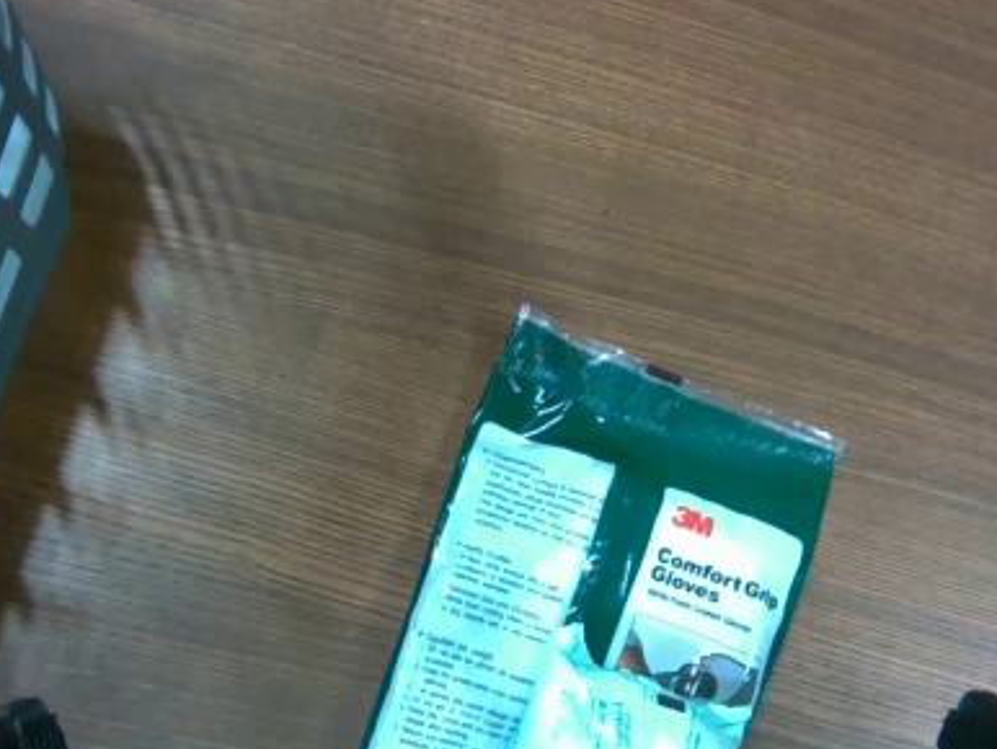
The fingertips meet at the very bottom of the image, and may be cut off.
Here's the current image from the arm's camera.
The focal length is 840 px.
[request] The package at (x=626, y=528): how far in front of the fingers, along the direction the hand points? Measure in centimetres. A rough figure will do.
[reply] I'd say 19 centimetres.
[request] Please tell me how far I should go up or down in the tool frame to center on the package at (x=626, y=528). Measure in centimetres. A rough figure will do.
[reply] It's 9 centimetres down.
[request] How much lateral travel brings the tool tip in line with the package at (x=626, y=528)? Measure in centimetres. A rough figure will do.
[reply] 4 centimetres to the right, approximately.
